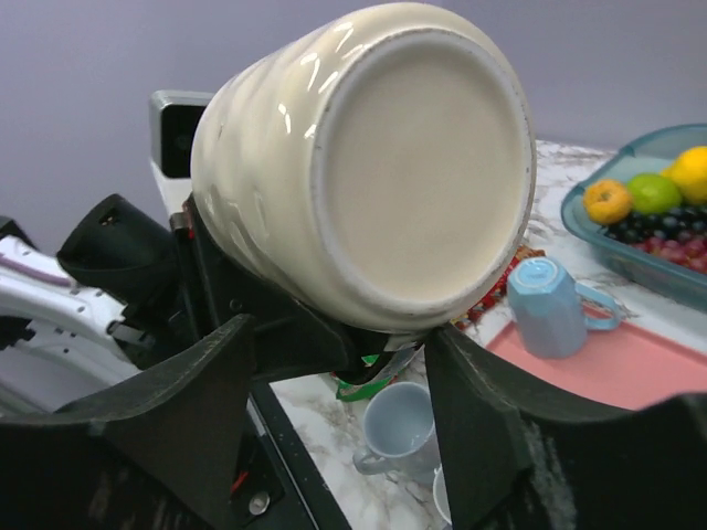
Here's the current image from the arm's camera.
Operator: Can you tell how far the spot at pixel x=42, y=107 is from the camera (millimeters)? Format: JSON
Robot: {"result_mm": 605}
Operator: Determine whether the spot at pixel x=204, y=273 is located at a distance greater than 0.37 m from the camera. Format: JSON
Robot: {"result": false}
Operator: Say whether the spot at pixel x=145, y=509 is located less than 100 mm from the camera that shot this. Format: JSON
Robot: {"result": true}
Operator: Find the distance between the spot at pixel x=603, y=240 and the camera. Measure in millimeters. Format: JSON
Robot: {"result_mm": 513}
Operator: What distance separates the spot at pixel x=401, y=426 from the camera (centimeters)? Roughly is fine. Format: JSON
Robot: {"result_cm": 50}
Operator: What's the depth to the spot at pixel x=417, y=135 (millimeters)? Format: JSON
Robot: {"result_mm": 100}
